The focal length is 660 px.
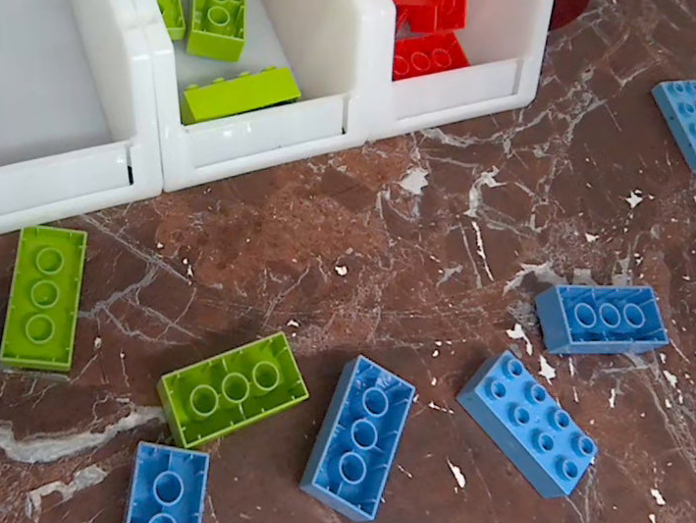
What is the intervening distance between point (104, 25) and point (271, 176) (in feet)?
0.398

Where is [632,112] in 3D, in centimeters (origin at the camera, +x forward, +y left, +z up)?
(50.9, -19.2, 9.9)

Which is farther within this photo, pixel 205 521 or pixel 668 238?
pixel 668 238

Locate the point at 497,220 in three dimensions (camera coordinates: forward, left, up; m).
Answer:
(0.427, -0.085, 0.024)

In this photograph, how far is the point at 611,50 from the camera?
52.5 cm

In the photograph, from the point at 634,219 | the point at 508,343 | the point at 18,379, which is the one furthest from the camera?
the point at 634,219

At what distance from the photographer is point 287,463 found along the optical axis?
324mm

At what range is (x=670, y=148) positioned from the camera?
51.0 cm

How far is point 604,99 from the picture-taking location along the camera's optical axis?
1.650ft

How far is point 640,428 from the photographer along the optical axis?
1.354 ft

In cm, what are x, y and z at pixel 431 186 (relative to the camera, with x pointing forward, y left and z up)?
(41.7, -4.6, 4.3)

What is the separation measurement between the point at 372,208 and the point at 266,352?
114 millimetres

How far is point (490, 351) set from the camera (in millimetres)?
391

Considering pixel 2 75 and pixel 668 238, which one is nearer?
pixel 2 75

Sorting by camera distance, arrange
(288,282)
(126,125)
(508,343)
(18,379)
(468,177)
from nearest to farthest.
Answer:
(18,379) → (126,125) → (288,282) → (508,343) → (468,177)

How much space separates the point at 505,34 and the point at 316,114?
144mm

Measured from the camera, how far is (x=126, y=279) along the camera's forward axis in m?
0.322

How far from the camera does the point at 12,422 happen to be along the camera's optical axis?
0.914 ft

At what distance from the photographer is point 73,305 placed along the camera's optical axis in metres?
0.297

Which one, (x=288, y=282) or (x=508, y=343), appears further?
(x=508, y=343)

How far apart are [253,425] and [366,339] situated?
3.03 inches

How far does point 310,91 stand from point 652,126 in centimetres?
25.9

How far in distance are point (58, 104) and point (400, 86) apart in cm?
18.9
